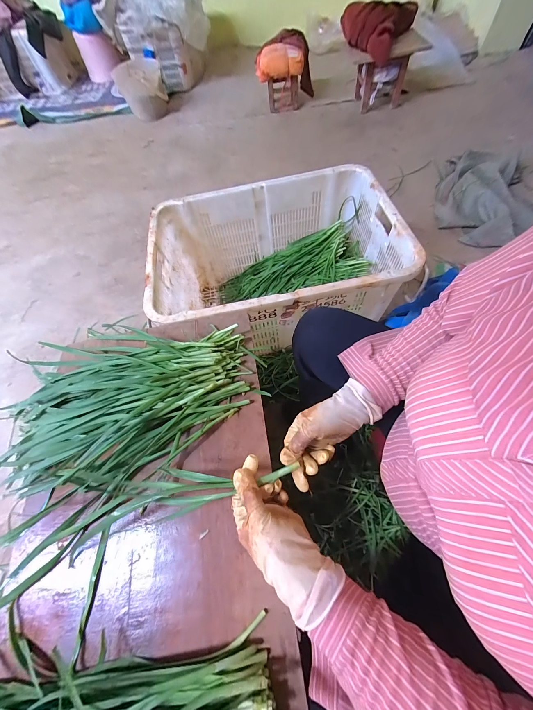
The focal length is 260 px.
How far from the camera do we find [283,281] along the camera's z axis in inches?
36.67

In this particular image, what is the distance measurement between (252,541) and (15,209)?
211.5 cm

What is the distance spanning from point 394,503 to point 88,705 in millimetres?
439

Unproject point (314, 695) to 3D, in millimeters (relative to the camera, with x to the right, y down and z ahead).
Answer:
(45, 320, 242)

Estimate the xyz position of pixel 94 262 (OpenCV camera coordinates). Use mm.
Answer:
(-835, -452, 1258)

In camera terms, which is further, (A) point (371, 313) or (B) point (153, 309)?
(A) point (371, 313)

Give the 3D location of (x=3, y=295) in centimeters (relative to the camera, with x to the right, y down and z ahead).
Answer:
(-120.5, -27.1, 118.5)

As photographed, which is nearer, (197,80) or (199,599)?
(199,599)

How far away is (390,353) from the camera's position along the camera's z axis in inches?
14.00

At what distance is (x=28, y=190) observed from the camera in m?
1.567

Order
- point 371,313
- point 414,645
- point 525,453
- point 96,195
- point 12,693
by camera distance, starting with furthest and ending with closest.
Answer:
1. point 96,195
2. point 371,313
3. point 12,693
4. point 414,645
5. point 525,453

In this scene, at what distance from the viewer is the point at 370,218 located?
78.2 cm

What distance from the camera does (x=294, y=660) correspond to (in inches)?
12.96

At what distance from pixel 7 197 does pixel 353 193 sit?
79.20 inches

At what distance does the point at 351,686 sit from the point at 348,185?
3.368 feet

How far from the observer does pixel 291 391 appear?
0.836 metres

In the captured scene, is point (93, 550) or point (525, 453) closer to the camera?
point (525, 453)

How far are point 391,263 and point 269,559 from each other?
2.366 feet

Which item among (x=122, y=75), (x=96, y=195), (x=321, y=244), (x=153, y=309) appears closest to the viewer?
(x=153, y=309)

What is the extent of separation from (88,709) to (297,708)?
24.4cm

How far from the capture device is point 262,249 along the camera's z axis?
1002mm

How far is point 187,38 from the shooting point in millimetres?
1646

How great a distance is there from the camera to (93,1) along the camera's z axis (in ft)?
5.176
